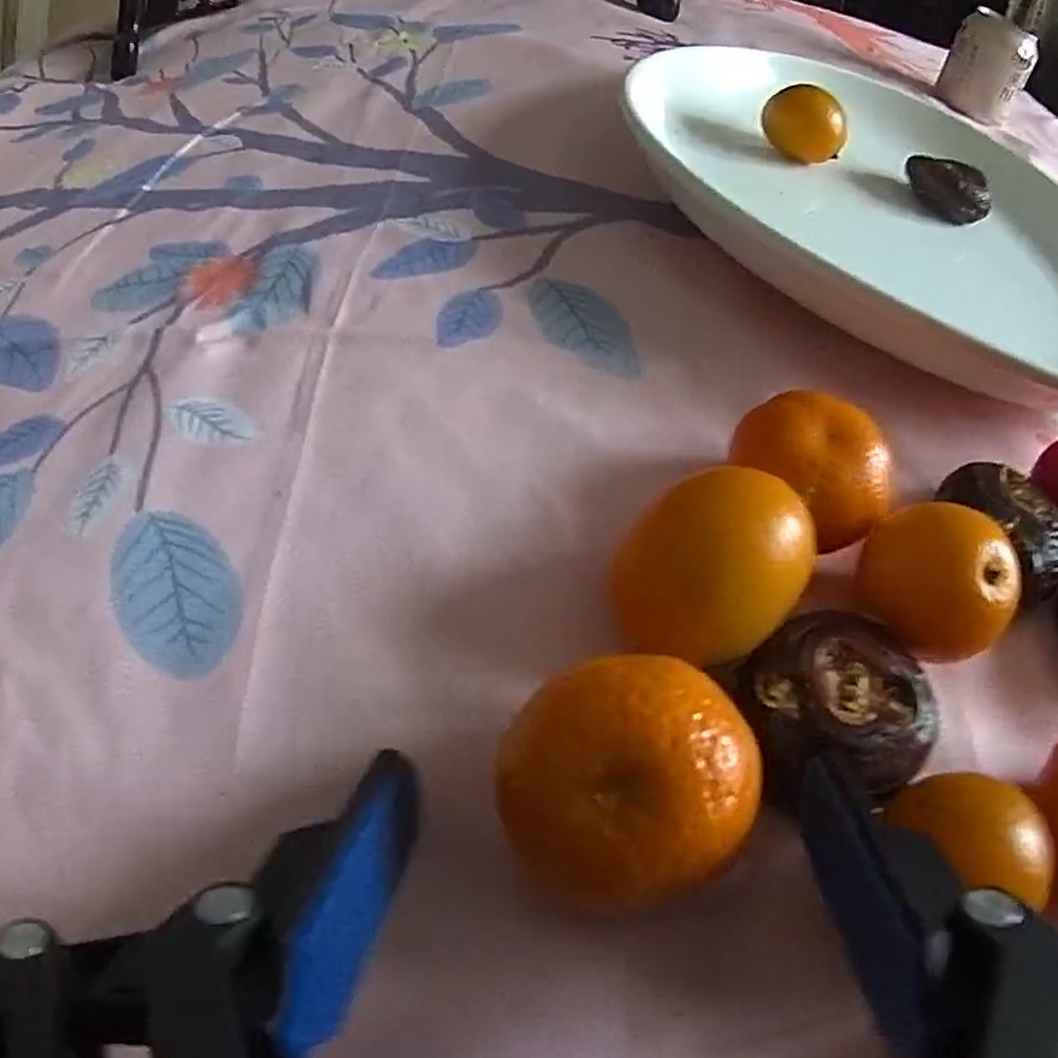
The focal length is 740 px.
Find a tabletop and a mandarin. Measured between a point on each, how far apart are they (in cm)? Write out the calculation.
Tabletop: at (125, 770), depth ≈ 11.2 cm
Mandarin: at (627, 779), depth ≈ 9.8 cm
Gap across the image ≈ 9.2 cm
Depth gap = 11.2 - 9.8 = 1.4 cm
Total distance = √(gap across the image² + depth gap²) = √(9.2² + 1.4²) = 9.3 cm
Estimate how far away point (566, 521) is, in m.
0.16
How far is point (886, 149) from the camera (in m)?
0.31
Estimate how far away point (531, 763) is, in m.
0.10
